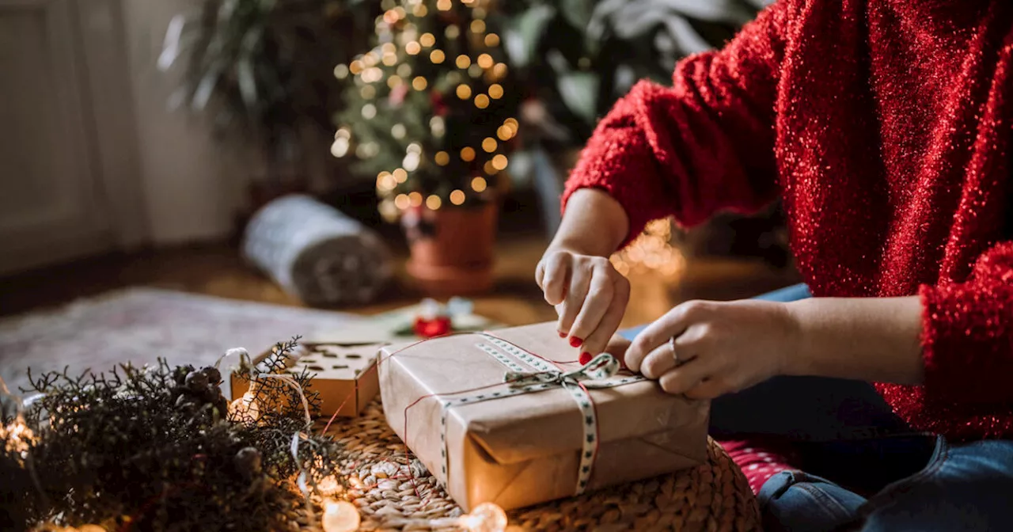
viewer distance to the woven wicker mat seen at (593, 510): 1177 mm
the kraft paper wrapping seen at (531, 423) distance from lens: 1127 mm
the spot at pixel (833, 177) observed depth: 1298 mm
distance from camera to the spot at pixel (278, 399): 1288 mm
